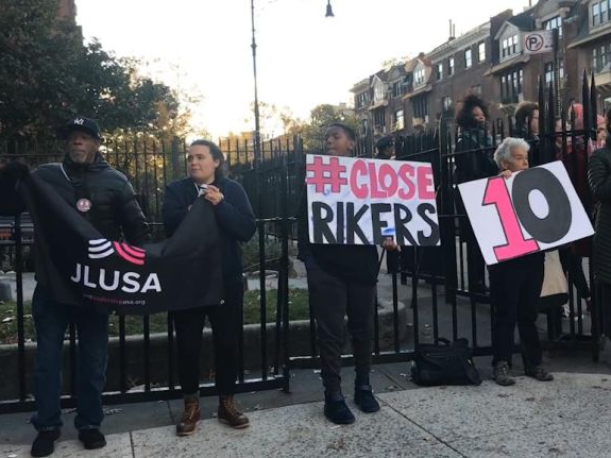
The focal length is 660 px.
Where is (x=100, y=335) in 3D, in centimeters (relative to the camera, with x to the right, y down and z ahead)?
(-124, 64, 407)

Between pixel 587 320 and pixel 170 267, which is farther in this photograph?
pixel 587 320

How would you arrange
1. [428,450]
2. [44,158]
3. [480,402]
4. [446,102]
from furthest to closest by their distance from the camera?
1. [446,102]
2. [44,158]
3. [480,402]
4. [428,450]

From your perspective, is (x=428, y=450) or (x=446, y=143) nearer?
(x=428, y=450)

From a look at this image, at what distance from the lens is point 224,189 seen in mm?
4199

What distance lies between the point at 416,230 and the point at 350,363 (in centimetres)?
125

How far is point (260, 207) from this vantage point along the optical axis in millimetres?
4868

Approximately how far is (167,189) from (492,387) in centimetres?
267

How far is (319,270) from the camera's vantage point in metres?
4.31

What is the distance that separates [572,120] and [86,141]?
12.0 ft

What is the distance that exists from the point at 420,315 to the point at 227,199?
143 inches

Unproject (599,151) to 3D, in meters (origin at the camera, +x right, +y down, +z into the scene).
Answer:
(2.22, -0.59, 4.86)

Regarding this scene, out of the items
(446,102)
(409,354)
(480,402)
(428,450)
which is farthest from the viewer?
(446,102)

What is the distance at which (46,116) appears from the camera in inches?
556

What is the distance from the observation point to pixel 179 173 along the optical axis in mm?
10364

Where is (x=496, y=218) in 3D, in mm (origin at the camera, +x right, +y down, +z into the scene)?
(1419, -79, 4821)

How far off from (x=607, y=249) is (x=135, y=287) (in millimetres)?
3407

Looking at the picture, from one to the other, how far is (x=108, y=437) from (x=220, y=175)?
5.73 ft

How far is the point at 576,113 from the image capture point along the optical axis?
223 inches

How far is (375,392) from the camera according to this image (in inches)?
187

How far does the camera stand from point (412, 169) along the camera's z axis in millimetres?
4770

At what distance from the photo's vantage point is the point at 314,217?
435 cm

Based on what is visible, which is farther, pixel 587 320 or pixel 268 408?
pixel 587 320
